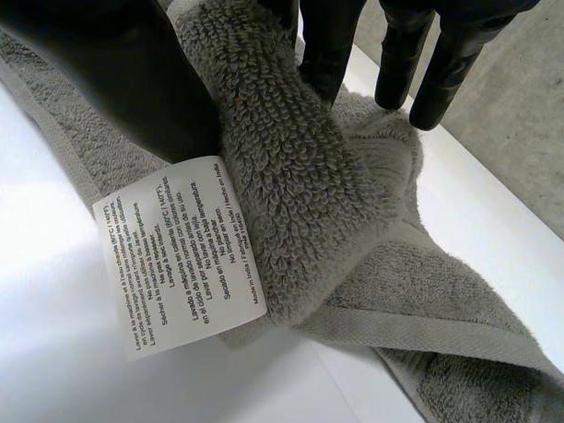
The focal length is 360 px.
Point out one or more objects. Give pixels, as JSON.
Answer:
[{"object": "white care label", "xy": [179, 256]}]

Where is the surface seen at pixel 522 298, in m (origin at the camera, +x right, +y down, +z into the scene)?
(0.257, 0.093, 0.386)

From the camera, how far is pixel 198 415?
137mm

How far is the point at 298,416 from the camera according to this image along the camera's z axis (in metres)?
0.15

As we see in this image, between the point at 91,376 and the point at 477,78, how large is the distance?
67.0 cm

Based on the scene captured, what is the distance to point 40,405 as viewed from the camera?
0.12 m

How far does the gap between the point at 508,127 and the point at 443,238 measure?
0.29 m

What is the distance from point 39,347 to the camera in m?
0.13

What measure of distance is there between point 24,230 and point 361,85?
1.809 feet

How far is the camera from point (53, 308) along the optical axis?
0.14 metres

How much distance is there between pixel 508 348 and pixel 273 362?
0.11m

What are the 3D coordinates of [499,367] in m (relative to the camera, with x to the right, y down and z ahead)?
(0.116, 0.083, 0.192)

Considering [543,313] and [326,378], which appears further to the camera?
[543,313]

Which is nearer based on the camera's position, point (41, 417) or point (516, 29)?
point (41, 417)

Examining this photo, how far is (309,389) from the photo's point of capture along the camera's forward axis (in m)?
0.16

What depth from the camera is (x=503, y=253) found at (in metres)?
0.43

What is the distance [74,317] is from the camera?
0.14 m

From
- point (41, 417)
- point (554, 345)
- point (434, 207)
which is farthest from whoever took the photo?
point (434, 207)
